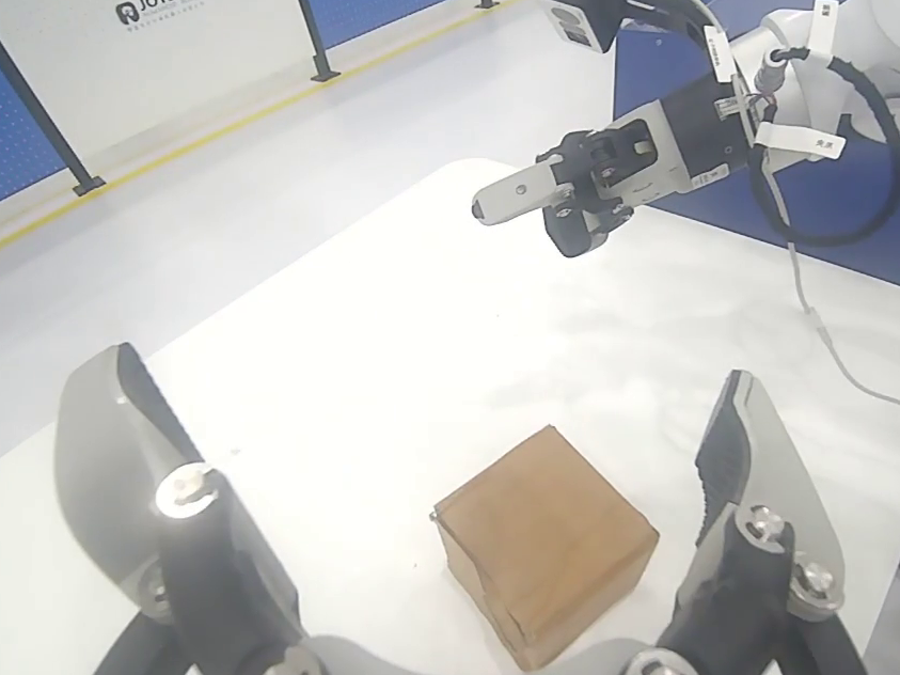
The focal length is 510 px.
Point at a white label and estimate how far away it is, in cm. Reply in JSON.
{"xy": [798, 140], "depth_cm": 24.8}
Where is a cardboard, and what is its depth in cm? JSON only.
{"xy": [546, 543], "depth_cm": 24.7}
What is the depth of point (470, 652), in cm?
29.1
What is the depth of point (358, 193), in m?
2.12
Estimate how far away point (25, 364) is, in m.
1.69
